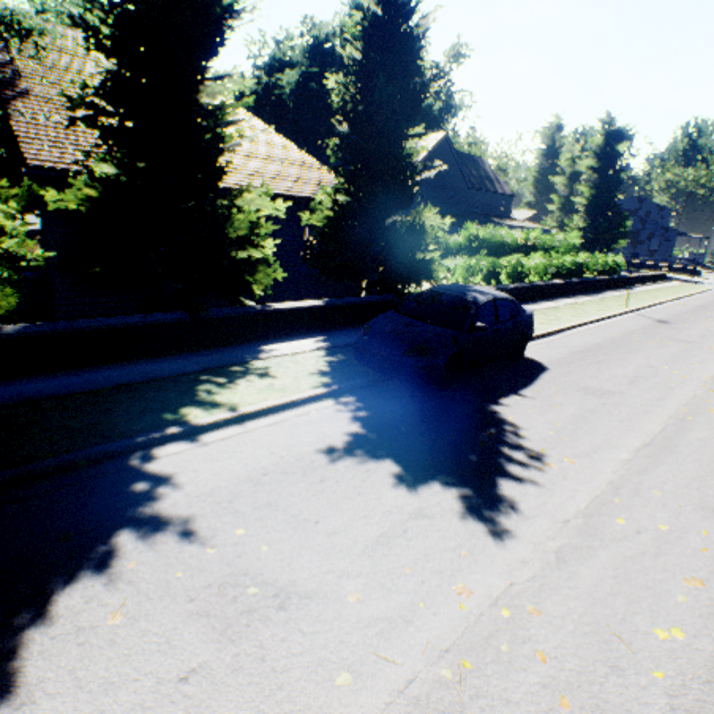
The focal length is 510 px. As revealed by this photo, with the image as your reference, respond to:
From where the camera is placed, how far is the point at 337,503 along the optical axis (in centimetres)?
559

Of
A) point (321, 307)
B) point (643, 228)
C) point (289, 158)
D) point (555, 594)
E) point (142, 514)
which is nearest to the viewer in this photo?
point (555, 594)

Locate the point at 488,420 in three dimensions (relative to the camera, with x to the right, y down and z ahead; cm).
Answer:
(212, 98, 799)

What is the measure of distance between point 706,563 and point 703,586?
1.39ft

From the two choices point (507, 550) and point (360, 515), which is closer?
point (507, 550)

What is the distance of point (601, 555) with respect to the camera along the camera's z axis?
4.90m

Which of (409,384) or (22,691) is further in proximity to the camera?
(409,384)

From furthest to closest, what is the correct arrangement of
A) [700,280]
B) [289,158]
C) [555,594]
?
[700,280] > [289,158] > [555,594]

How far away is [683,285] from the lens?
35.0 meters

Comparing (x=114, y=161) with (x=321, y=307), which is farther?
(x=321, y=307)

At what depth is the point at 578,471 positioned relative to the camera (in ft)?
21.4

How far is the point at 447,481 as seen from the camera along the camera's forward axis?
613 centimetres

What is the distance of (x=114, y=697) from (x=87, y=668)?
32cm

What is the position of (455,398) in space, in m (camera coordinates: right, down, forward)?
(1.78, 0.70, 8.94)

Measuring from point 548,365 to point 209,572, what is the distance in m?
9.13

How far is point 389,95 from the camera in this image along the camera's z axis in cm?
1365

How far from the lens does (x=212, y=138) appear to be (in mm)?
9914

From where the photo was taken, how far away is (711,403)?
31.1 ft

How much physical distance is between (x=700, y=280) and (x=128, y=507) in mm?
49770

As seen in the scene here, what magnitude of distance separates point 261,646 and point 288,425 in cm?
383

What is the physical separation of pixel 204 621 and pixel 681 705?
3.35 m

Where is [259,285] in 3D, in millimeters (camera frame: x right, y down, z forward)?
(-2181, -1704, 11708)

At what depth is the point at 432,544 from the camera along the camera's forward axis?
196 inches
